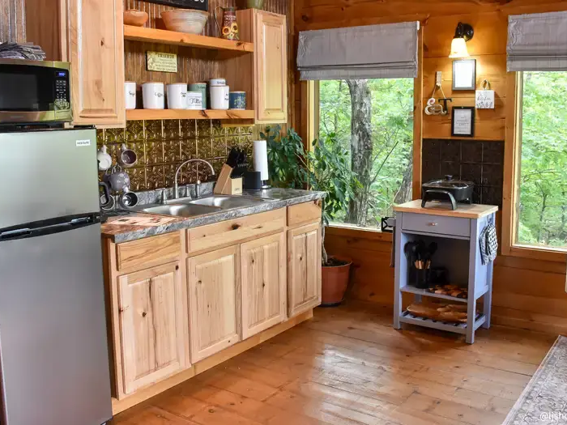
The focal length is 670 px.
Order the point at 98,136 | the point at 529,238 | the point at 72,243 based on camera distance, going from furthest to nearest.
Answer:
the point at 529,238
the point at 98,136
the point at 72,243

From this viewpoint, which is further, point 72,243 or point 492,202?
point 492,202

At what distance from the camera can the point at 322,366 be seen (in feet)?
11.9

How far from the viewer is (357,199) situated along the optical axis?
4.84m

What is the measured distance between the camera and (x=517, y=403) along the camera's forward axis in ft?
10.3

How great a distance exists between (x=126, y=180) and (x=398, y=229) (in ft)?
5.50

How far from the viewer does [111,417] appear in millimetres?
2997

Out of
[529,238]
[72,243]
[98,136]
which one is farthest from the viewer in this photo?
[529,238]

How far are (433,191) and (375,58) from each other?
40.8 inches

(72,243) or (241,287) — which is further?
(241,287)

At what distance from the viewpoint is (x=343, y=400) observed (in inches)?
126

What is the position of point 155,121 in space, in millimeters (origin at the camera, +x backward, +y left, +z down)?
(-3791, 721, -514)

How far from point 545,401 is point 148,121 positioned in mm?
2491

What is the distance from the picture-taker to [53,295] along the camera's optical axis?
106 inches

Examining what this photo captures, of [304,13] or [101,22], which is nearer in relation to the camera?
[101,22]

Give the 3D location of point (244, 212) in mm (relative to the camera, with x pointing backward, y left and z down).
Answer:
(-3634, 212, 0)

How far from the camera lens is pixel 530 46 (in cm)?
388

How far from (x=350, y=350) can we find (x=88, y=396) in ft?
5.13

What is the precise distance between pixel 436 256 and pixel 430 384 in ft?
3.96

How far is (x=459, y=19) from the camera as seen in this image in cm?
418

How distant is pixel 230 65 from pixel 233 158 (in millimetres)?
576

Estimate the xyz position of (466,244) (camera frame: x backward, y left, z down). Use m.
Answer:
(-4.27, -1.16, 0.21)

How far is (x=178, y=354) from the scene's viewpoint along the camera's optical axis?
10.9 feet
